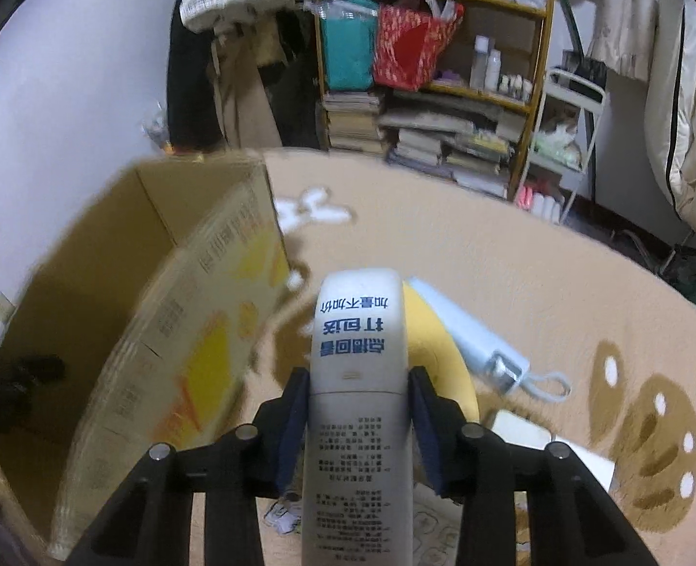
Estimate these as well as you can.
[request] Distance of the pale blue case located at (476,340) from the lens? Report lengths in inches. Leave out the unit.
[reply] 7.2
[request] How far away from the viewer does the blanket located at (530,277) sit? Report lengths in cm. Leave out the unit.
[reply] 24.5
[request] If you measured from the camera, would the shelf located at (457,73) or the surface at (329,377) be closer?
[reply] surface at (329,377)
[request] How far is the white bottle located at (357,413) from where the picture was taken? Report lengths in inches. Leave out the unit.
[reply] 3.8
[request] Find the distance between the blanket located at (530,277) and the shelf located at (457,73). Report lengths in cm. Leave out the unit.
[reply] 88.8
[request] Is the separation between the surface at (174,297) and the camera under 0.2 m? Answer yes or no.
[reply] Yes
